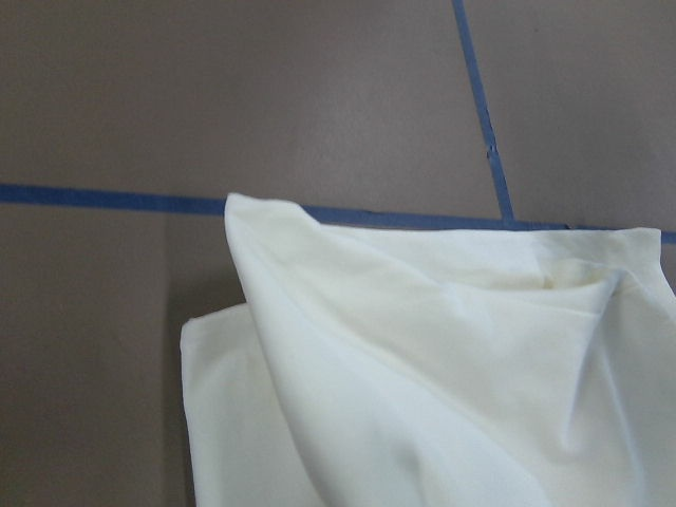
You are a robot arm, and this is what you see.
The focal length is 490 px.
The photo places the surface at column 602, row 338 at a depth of 30.4 cm.
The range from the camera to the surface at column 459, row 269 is 28.2 cm.
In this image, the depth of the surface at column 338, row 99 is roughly 30.5 cm.
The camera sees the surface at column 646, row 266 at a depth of 34.3 cm.
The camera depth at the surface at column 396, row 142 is 30.9 cm.
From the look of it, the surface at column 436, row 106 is 33.3 cm from the camera.
